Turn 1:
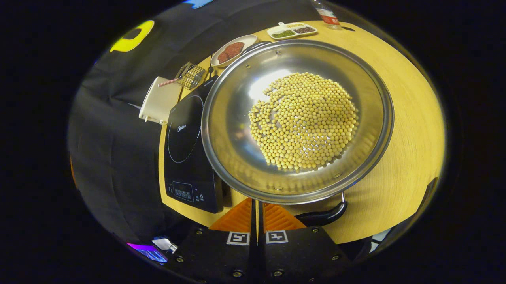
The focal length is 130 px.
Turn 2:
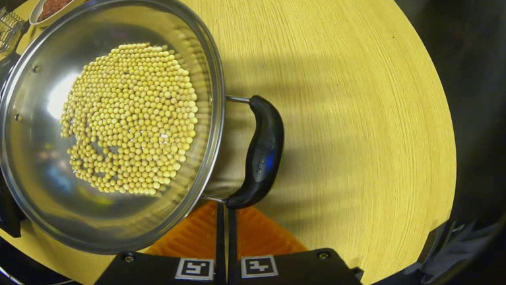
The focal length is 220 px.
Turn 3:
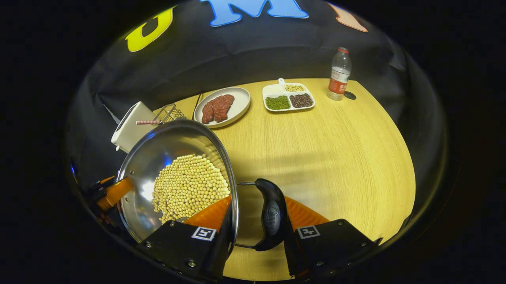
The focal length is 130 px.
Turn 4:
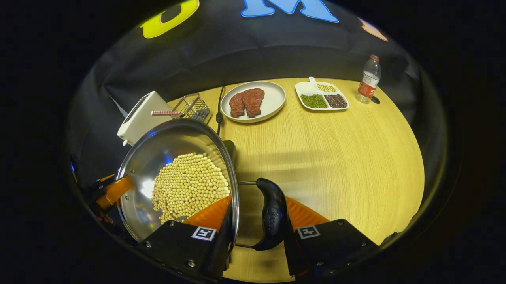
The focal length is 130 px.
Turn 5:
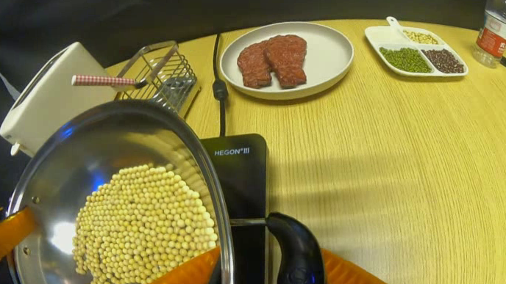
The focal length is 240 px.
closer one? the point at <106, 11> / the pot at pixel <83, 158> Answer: The pot at pixel <83, 158>, it seems.
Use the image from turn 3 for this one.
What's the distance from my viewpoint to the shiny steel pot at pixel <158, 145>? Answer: The camera is 19.6 centimetres from the shiny steel pot at pixel <158, 145>.
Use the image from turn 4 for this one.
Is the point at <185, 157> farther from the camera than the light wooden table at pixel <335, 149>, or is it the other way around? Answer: The light wooden table at pixel <335, 149> is deeper.
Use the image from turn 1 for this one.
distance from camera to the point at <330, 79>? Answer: Close to 14.2 centimetres.
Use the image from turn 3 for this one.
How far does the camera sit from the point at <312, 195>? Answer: That's 21.4 centimetres.
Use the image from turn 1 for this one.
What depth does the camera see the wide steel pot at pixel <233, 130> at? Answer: About 20.4 centimetres.
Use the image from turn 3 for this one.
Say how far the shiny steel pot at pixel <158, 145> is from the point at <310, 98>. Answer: That's roughly 42.6 centimetres.
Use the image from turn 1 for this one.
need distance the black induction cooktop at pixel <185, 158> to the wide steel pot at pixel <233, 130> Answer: I'd say 15.2 centimetres.
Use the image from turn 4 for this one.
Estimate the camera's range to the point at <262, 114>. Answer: The depth is 34.7 centimetres.
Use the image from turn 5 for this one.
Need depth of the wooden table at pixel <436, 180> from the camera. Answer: I'd say 18.8 centimetres.
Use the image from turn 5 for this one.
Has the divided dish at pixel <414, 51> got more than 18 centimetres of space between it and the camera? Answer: Yes
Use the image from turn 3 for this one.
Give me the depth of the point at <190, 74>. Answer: About 40.8 centimetres from the camera.
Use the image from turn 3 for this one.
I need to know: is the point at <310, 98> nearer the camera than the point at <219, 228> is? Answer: No
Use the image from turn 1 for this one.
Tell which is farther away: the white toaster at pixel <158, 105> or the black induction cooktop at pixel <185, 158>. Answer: The white toaster is more distant.
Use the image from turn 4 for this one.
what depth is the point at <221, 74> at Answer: It's roughly 43.1 centimetres from the lens.
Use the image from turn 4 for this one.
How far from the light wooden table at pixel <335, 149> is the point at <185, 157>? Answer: I'd say 31.3 centimetres.
